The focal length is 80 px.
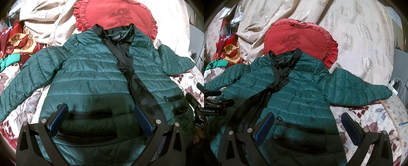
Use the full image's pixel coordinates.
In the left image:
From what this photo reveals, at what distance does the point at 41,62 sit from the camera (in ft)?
0.65

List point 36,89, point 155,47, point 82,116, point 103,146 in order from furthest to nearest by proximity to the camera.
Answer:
point 155,47, point 36,89, point 82,116, point 103,146

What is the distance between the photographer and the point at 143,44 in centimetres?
30.5

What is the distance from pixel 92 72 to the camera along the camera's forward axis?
21.5 centimetres

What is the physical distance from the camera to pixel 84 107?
145mm

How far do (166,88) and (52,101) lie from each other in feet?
1.05

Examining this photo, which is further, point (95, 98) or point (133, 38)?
point (133, 38)

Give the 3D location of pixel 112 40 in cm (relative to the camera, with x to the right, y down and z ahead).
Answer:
(4.7, -18.7, 29.4)

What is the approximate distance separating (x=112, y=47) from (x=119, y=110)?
0.23 metres

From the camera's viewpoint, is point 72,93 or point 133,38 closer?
point 72,93

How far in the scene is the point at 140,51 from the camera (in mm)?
310

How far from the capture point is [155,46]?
1.172 ft

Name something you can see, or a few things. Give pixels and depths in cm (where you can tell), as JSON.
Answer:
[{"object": "jacket", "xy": [92, 79], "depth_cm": 19.8}, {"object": "bunched beige blanket", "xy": [47, 21]}]

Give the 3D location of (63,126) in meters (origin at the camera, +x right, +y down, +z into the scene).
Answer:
(-0.068, 0.074, 0.114)

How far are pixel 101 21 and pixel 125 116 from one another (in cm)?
35.8

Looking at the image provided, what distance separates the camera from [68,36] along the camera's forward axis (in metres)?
0.33

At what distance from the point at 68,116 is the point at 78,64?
152 millimetres

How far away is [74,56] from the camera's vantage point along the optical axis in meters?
0.24
